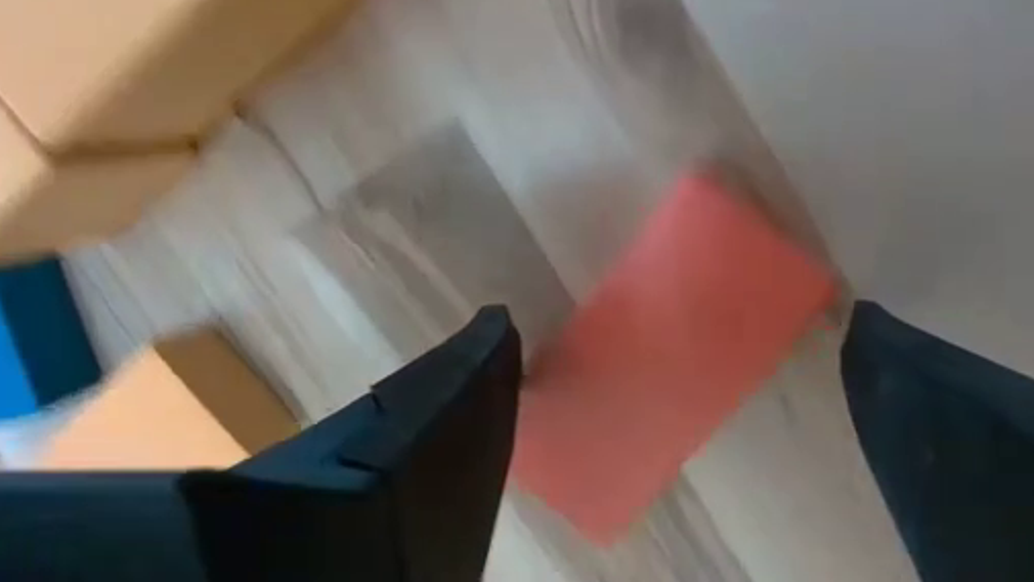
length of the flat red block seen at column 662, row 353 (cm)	6
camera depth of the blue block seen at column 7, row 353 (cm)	12
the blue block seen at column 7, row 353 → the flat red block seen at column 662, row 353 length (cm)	12
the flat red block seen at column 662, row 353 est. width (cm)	3
